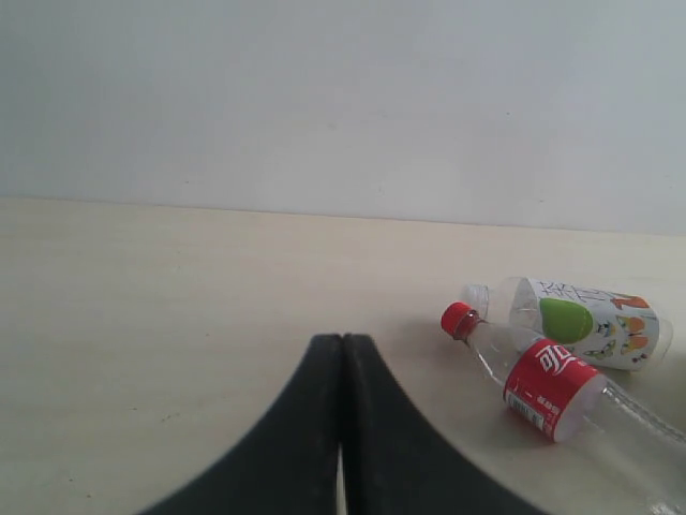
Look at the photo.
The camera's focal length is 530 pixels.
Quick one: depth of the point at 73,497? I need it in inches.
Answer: I'd say 12 in.
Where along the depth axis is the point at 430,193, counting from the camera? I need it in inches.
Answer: 28 in from the camera.
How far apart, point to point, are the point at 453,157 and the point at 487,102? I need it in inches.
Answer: roughly 3 in
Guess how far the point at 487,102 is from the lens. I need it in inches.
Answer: Roughly 26 in from the viewpoint.
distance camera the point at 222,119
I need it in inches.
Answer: Around 25 in.
